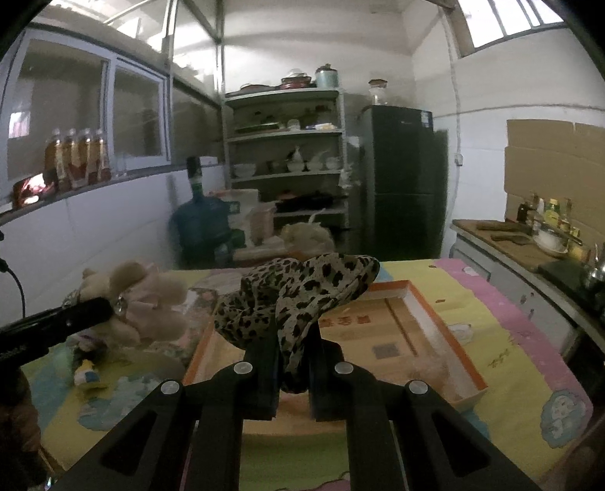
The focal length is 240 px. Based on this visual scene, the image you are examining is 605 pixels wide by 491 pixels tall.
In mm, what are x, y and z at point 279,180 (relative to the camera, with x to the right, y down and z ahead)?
(-206, -590, 2091)

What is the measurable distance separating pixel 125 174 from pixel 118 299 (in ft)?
2.542

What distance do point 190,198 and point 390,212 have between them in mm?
1466

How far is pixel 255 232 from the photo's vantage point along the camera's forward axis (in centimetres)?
148.5

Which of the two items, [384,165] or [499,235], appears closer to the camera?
[499,235]

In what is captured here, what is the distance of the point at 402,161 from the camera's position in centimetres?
167.7

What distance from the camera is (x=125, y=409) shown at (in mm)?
132

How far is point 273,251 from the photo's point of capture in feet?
3.486

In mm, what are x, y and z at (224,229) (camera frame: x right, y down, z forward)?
(-361, -78, 1072)

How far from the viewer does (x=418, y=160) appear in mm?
1668

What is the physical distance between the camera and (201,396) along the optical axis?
0.205 feet

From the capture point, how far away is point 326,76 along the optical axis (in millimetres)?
1612

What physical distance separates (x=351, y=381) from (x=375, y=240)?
192.9 centimetres

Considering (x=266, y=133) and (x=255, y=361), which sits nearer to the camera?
(x=255, y=361)

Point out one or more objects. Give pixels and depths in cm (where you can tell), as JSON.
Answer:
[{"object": "orange-rimmed tray", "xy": [430, 325], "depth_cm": 27.3}, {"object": "table", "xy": [506, 335]}]

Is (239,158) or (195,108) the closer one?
(195,108)

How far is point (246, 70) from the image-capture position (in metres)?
1.850

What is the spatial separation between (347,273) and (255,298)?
0.208ft
